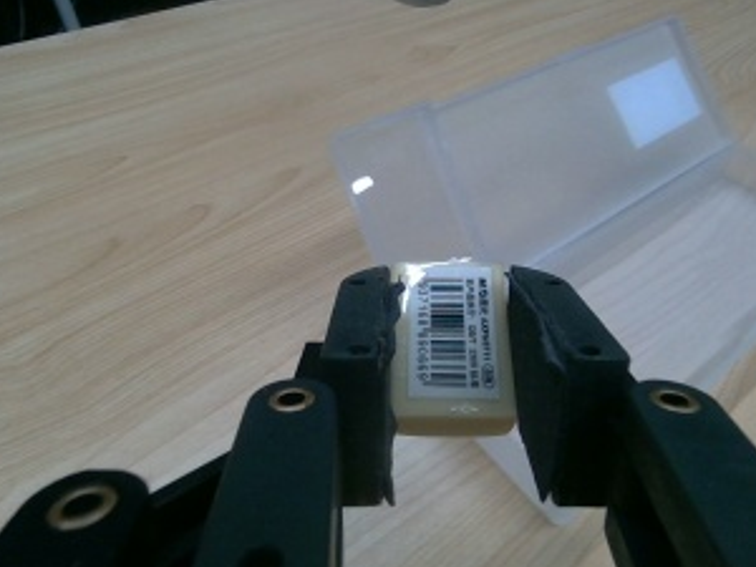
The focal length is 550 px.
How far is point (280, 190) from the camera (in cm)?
27.1
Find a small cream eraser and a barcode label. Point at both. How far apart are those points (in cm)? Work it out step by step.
Small cream eraser: pixel (452, 376), depth ≈ 8.6 cm
Barcode label: pixel (449, 301), depth ≈ 9.6 cm
Difference across the image ≈ 1.2 cm
Depth difference = 9.6 - 8.6 = 1.0 cm
Straight-line distance = sqrt(difference across the image^2 + depth difference^2) = sqrt(1.2^2 + 1.0^2) = 1.6 cm
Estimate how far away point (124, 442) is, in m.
0.179
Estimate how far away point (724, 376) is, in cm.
20.2
